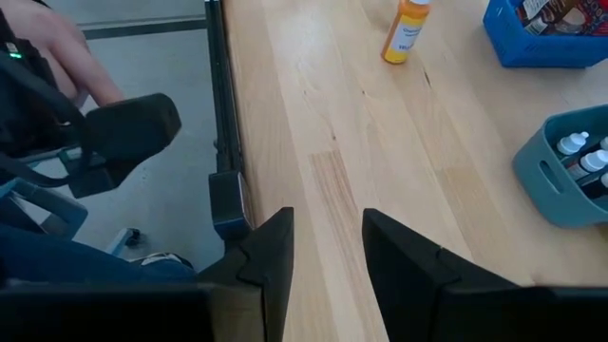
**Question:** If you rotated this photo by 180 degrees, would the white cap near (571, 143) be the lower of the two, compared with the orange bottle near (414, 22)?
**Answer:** no

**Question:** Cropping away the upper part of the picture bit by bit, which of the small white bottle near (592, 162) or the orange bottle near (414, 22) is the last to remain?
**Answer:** the small white bottle

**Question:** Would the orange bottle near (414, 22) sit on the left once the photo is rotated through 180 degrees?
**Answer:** yes

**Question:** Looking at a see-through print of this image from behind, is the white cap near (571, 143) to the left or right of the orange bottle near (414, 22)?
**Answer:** left

